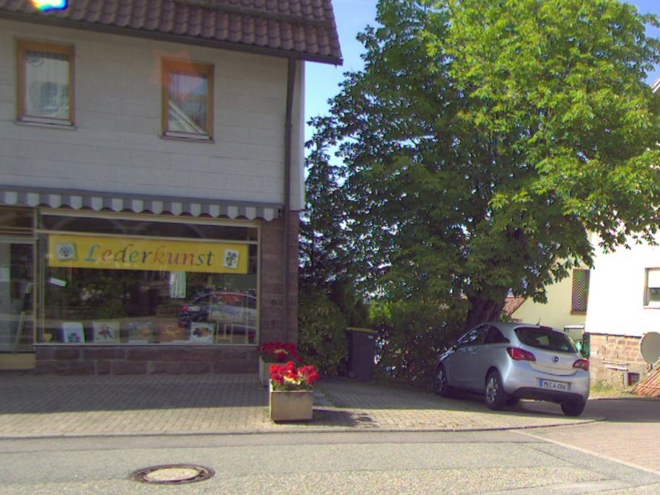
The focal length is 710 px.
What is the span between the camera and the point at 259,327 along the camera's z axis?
13055 millimetres

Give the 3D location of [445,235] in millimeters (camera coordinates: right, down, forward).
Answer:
(2409, -254, 14732)

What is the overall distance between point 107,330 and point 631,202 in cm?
940

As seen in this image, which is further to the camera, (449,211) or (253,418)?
(449,211)

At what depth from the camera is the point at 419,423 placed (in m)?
8.54

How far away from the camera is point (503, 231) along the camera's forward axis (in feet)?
49.5

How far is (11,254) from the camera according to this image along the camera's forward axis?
15804 mm

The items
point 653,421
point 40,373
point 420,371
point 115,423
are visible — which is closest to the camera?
point 115,423

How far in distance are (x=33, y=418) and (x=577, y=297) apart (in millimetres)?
25670

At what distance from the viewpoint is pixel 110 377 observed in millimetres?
11882

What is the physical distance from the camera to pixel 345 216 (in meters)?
16.5

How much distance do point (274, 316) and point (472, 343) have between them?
3.56 m

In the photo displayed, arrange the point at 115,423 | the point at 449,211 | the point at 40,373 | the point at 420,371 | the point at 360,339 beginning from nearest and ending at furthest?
the point at 115,423
the point at 40,373
the point at 449,211
the point at 360,339
the point at 420,371

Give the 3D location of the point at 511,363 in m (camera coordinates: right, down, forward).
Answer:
(2.85, 1.74, 10.85)

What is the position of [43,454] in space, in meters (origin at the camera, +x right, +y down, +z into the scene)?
(-2.63, 1.89, 7.21)

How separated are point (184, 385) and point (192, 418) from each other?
2.48 meters

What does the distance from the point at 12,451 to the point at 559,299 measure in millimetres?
25995

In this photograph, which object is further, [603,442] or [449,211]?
[449,211]

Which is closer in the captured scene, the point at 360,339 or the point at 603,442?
the point at 603,442

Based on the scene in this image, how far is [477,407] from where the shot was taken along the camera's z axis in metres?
10.0

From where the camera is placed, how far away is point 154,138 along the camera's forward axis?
12960 mm

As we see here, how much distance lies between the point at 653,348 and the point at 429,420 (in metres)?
14.9

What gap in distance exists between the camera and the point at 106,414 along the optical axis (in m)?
9.00
